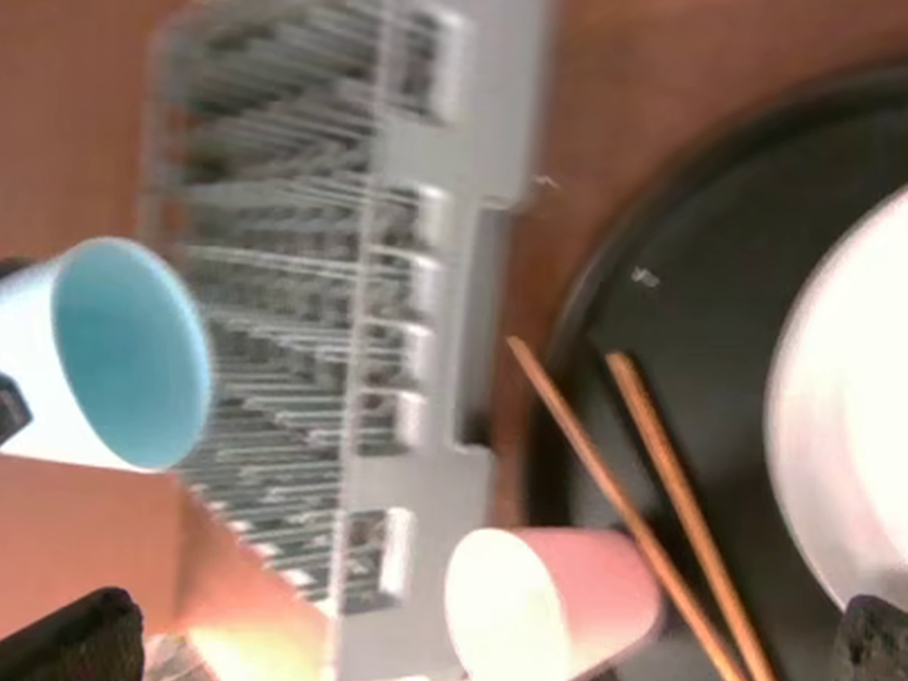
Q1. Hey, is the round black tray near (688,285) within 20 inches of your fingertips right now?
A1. Yes

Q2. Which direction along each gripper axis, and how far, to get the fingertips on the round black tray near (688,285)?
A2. 3.8 inches right, 1.7 inches down and 10.5 inches forward

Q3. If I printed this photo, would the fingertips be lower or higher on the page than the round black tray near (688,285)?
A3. Lower

